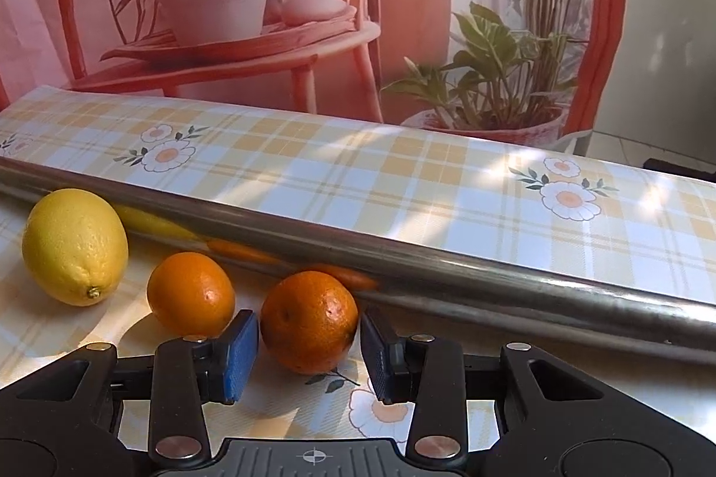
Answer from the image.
### If this image had been mistakenly mirrored left-to-right, on which side of the orange near [307, 315] would the yellow fruit near [75, 251] appear, right or left?
[1] right
[2] left
1

### Supposing the image were spun a quarter turn four times, would the yellow fruit near [75, 251] lie to the right or left of the orange near [307, 315]?
[1] left
[2] right
1

